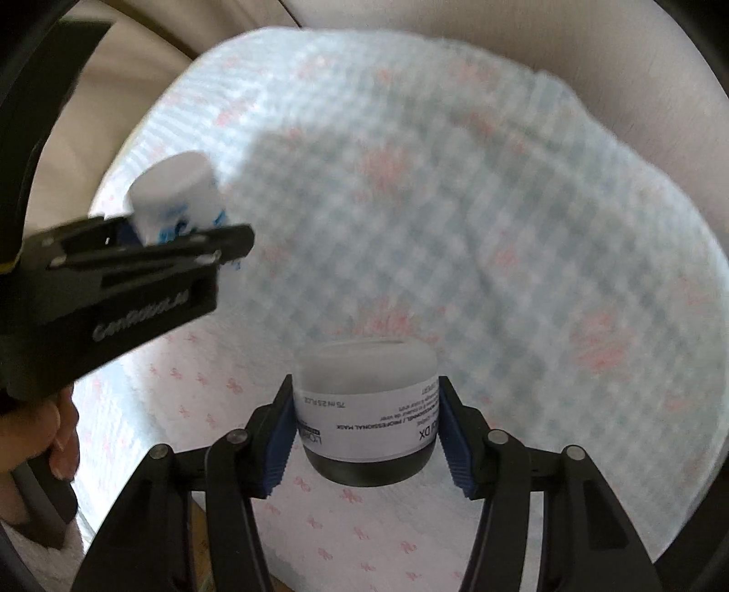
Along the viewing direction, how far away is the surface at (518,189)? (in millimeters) 160 mm
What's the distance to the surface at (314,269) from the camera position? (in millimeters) 200 mm
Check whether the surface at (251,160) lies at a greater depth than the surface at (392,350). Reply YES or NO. YES
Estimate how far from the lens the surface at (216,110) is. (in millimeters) 259 mm
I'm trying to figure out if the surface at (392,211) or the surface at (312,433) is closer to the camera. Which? The surface at (312,433)
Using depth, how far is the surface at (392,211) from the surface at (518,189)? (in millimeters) 93 mm
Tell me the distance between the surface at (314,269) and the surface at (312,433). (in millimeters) 133 mm
